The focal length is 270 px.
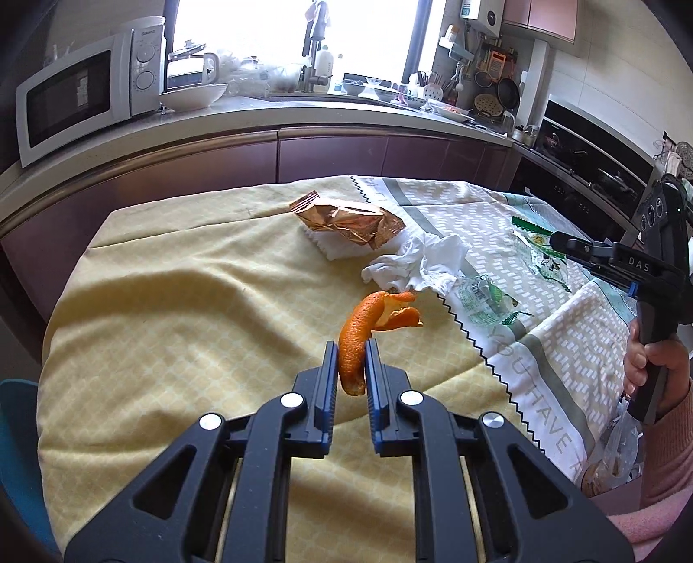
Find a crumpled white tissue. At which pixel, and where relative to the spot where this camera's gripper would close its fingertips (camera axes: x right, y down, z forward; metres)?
(416, 262), offset (0.060, -0.051, 0.101)

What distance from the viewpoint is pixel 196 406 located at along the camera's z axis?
123 millimetres

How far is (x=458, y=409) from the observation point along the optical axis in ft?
0.507

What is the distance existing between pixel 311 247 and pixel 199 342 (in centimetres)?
13.8

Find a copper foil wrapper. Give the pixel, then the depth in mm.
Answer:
[346, 221], 234 mm

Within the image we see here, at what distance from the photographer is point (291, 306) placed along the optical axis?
199 mm

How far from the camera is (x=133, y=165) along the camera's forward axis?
33.7 cm

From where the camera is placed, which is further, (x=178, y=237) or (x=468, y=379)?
(x=178, y=237)

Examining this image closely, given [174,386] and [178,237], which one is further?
[178,237]

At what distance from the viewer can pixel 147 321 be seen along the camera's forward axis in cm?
16.0

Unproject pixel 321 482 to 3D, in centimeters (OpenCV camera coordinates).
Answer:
(-1.4, 10.2, 10.7)

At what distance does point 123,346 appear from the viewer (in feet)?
0.457

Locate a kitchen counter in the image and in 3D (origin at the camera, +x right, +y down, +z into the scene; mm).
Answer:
(303, 113), at (-99, -369, 498)

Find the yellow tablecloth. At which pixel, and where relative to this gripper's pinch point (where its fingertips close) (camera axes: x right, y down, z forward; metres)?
(173, 303), offset (-0.135, -0.017, 0.044)

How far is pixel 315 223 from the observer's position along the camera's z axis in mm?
238

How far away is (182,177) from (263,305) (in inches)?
16.51

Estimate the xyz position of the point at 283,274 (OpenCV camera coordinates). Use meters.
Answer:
(-0.055, -0.005, 0.220)

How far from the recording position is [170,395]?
0.412 feet

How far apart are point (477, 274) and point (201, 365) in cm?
27.6

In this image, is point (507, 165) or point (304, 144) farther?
point (507, 165)

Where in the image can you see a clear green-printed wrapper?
[485, 295]

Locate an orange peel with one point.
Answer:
[361, 335]

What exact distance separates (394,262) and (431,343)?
3.00 inches
